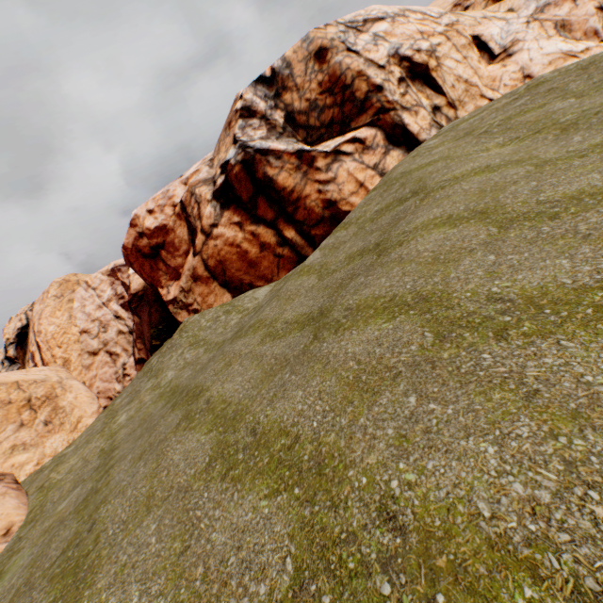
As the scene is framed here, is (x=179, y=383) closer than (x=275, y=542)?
No

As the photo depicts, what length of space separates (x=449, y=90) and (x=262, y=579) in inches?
1019

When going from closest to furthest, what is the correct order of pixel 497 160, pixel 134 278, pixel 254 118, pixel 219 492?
pixel 219 492 < pixel 497 160 < pixel 254 118 < pixel 134 278

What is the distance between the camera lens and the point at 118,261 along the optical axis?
172 ft

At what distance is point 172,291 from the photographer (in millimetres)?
25453

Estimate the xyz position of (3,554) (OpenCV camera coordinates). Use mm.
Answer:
(-9875, 8378, 9984)

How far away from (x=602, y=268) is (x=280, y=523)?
4.72 m

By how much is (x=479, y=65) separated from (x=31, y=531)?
114 feet

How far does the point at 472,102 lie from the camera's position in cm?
2045

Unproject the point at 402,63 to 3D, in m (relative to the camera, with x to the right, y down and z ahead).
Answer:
(6.50, -15.28, 19.36)

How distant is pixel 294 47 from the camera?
20.6 meters

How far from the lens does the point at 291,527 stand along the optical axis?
9.95ft

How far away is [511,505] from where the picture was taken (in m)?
2.11

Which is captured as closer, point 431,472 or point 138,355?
point 431,472

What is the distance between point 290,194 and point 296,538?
1879 cm

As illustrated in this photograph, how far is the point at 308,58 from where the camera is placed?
2033 centimetres

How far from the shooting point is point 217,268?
22.2m

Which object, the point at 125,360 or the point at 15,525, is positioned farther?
the point at 125,360

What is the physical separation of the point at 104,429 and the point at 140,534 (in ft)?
48.7

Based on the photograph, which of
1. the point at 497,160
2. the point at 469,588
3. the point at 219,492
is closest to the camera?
the point at 469,588

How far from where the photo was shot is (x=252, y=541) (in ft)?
10.4

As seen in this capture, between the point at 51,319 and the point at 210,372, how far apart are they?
62.0 m

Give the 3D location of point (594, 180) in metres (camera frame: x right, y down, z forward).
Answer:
(5.34, -2.20, 5.48)
